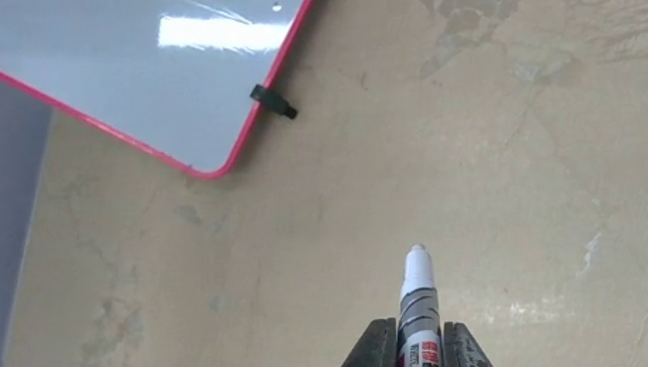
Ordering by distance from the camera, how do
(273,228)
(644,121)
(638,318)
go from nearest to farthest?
1. (638,318)
2. (644,121)
3. (273,228)

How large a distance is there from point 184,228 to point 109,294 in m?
0.12

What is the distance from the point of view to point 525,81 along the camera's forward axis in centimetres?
41.4

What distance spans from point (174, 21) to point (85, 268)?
0.971 feet

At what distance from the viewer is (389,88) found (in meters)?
0.49

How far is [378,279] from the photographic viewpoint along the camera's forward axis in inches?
17.79

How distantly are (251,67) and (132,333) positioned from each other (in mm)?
283

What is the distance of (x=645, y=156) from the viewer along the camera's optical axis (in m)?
0.35

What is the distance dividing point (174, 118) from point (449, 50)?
24.1cm

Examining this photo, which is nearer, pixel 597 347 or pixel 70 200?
pixel 597 347

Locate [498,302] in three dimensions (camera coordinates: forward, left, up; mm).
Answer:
(386, -114, -78)

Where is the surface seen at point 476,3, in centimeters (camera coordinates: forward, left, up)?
(45.7, -11.4, 13.4)

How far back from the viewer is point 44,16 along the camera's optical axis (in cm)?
57.0

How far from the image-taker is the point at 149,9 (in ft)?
1.83

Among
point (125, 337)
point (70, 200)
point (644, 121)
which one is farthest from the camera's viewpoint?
point (70, 200)

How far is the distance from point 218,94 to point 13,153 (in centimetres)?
42.8

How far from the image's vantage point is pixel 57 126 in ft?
2.65

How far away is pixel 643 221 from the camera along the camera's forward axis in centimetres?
34.0

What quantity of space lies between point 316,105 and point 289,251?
126 millimetres

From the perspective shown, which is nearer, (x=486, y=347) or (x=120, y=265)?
(x=486, y=347)

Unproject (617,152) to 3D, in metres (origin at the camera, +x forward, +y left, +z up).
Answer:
(0.360, -0.182, 0.020)

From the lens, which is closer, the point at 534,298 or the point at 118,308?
the point at 534,298

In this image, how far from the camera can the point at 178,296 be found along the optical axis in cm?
59.0
